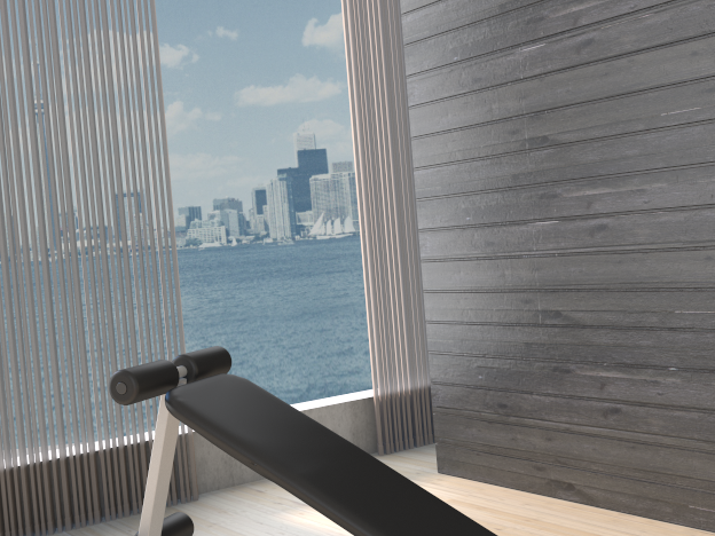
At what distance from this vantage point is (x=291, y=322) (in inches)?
1313

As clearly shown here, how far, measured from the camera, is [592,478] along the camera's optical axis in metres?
3.55

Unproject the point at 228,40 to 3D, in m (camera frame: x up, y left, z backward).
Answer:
(7.38, 4.19, -32.92)

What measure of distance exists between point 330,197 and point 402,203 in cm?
2876

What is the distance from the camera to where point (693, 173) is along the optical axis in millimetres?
3129

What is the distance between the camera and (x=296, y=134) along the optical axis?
33248 millimetres

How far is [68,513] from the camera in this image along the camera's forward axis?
375 cm

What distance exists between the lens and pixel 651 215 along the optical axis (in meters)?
3.26

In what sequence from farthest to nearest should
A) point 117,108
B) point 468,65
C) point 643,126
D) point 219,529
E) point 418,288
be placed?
point 117,108
point 418,288
point 468,65
point 219,529
point 643,126

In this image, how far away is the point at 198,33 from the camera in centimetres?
3284

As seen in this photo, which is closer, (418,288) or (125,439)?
(125,439)

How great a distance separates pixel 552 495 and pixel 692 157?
4.39 feet

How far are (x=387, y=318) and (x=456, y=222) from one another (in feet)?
2.69

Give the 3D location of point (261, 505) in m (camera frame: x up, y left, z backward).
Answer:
(-0.92, 0.37, -3.92)

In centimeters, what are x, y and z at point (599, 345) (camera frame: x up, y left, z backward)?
(-26, -82, -348)

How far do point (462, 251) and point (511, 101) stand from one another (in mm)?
626

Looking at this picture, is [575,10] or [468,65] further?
[468,65]

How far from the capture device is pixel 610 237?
11.2 ft

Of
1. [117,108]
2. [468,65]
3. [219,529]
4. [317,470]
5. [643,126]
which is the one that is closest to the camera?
[317,470]

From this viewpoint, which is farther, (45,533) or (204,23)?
(204,23)

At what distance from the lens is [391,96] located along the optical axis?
4.71 meters

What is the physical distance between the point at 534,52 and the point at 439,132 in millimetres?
580

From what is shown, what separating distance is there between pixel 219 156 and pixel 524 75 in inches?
1178
